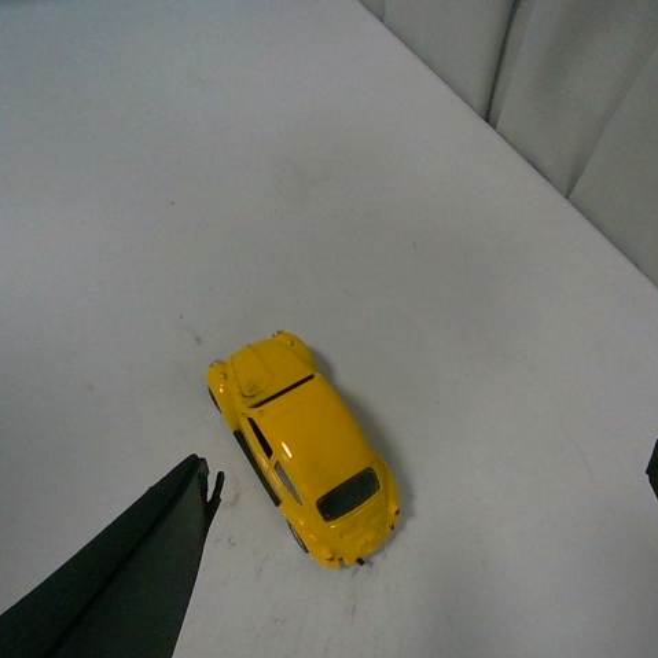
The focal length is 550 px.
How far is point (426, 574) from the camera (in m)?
0.226
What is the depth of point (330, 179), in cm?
34.4
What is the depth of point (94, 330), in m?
0.265
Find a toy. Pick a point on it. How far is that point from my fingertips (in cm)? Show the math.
Where the fingertips would meet: pixel (406, 459), depth ≈ 10.0 cm
Toy: pixel (315, 463), depth ≈ 20.7 cm
Forward = object depth - fingertip depth = 20.7 - 10.0 = 10.7 cm
Right of the fingertips ≈ -2.6 cm
Down from the fingertips ≈ 2.6 cm
Straight-line distance = sqrt(forward^2 + right^2 + down^2) = sqrt(10.7^2 + (-2.6)^2 + 2.6^2) = 11.3 cm
